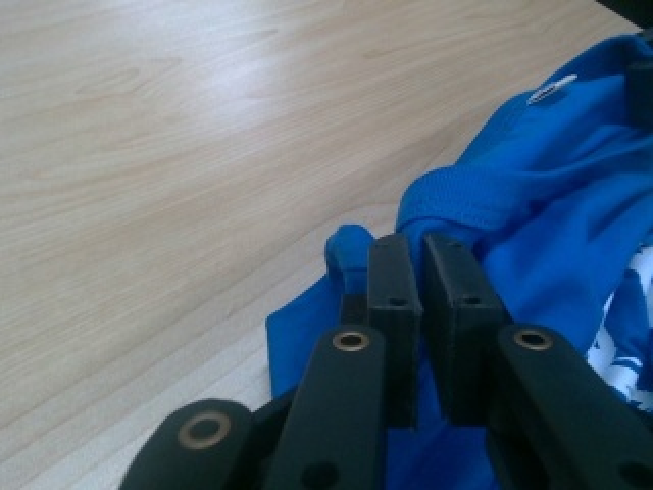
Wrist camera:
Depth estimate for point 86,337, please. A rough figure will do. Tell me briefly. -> Somewhere near 179 millimetres.
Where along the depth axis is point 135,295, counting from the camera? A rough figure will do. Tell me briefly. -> 191 millimetres or so.
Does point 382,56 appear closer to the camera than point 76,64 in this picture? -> No
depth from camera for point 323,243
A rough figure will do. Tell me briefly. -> About 215 millimetres.
